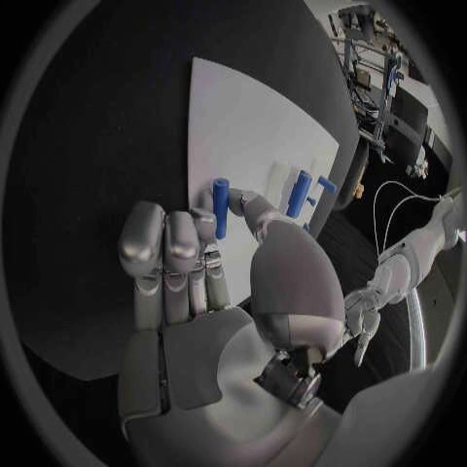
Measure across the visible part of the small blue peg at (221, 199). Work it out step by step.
Real span ≈ 5.6 cm
Edge pixels: (221, 178), (221, 239)
Span in pixels = 239 - 178 = 61 px
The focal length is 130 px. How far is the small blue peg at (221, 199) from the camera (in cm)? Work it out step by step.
Depth = focal length * real span / span in pixels = 130 * 5.6 / 61 = 11.9 cm
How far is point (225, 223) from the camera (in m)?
0.13
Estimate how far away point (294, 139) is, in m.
0.15
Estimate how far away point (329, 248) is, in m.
1.30
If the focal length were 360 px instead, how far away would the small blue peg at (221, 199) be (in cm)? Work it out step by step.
Depth = focal length * real span / span in pixels = 360 * 5.6 / 61 = 33.0 cm
